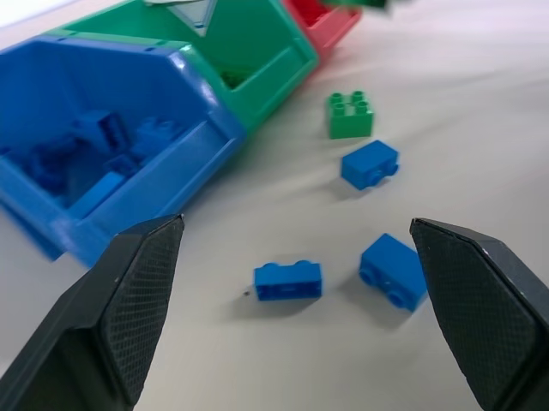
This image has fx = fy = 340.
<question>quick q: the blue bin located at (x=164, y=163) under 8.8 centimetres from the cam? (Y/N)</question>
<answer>N</answer>
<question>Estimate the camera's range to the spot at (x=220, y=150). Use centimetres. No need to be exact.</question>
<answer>Roughly 21 centimetres from the viewpoint.</answer>
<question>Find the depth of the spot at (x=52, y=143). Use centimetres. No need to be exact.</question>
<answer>About 25 centimetres.</answer>
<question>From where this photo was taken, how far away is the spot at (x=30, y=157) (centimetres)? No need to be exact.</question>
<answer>Depth: 24 centimetres.</answer>
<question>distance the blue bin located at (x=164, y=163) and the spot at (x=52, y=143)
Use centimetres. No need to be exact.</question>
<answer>I'd say 13 centimetres.</answer>
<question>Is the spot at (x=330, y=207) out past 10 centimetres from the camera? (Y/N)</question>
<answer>Y</answer>
